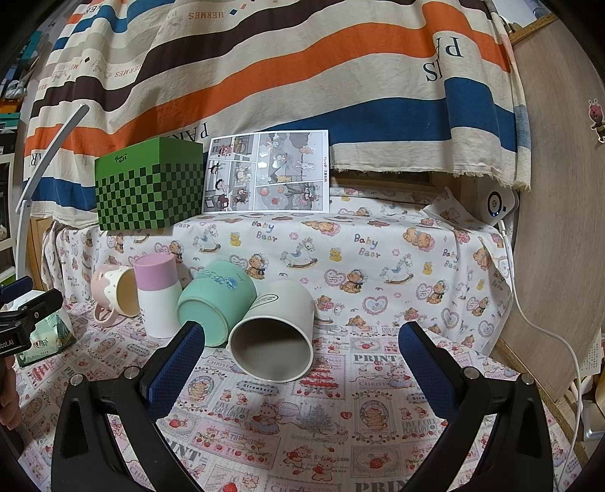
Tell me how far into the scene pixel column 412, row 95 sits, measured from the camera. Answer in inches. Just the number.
9.6
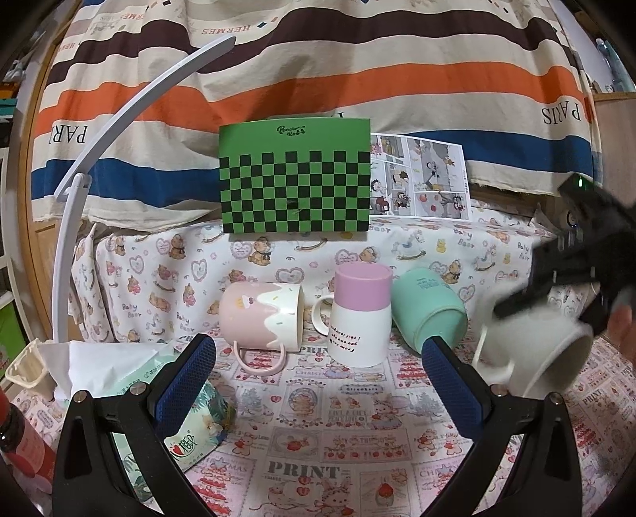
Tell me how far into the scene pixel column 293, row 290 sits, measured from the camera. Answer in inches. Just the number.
10.7
